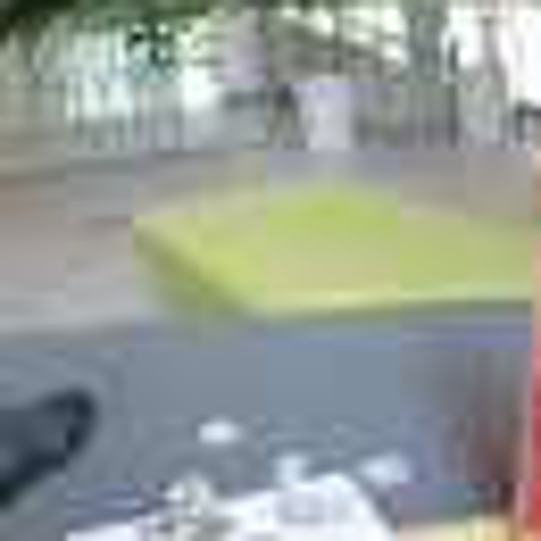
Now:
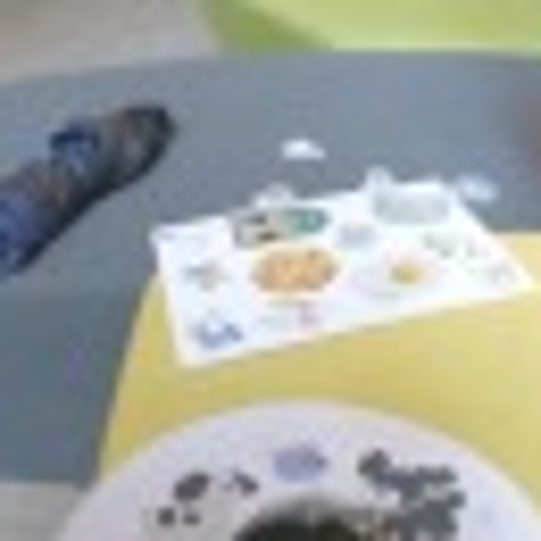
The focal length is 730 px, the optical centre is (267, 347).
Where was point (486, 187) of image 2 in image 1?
[397, 467]
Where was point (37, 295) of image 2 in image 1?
out of view
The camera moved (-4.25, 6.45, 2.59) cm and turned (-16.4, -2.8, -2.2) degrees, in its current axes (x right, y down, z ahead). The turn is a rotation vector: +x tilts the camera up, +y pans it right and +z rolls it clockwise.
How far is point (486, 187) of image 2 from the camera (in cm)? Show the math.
Same point in image 1: (397, 467)
Lens distortion: too large to triangulate
Depth ≈ 58.8 cm
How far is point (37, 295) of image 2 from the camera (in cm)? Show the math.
Same point in image 1: out of view, so can't triangulate
Depth ≈ 55.8 cm
